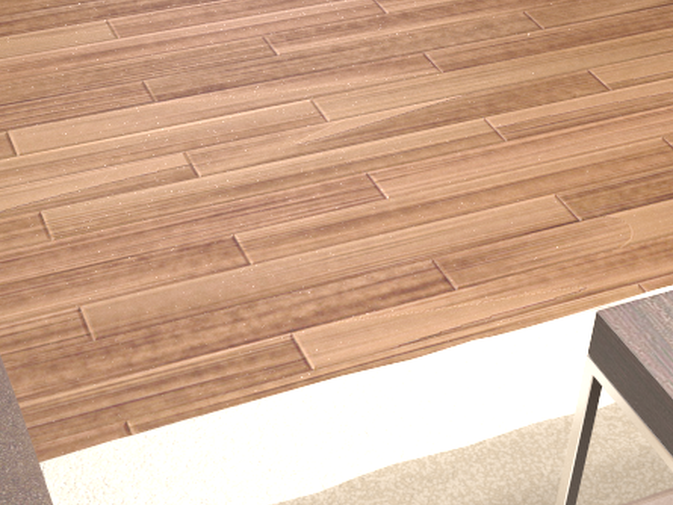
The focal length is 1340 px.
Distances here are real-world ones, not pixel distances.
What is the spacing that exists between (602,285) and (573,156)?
36cm

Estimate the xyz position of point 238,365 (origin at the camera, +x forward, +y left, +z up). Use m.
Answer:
(2.01, 0.15, -0.17)

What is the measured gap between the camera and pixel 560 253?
225 cm

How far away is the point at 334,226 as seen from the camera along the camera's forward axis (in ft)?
7.46

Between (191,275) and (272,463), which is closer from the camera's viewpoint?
(272,463)

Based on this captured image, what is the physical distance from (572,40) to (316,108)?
61cm

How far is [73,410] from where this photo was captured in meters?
1.92

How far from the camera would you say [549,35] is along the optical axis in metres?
2.82

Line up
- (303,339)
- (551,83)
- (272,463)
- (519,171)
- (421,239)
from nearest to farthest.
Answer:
(272,463), (303,339), (421,239), (519,171), (551,83)

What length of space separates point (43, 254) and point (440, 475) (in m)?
0.76

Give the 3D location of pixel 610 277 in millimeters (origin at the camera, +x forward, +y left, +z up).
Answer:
(2207, -445, -39)

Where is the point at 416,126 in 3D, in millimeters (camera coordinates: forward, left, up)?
(2523, -151, 238)

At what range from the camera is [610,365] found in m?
1.28

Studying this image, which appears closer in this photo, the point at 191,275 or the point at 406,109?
the point at 191,275

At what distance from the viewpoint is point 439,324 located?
2096 millimetres

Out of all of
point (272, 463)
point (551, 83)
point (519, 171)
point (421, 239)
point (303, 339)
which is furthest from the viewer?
point (551, 83)

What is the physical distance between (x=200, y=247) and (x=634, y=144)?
86 centimetres

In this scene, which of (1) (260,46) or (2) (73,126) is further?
(1) (260,46)

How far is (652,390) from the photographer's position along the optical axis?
1.23m

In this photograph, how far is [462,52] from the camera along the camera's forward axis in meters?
2.75

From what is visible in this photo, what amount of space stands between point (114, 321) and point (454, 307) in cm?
53

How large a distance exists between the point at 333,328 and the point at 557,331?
1.13 ft

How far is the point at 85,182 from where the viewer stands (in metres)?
2.34
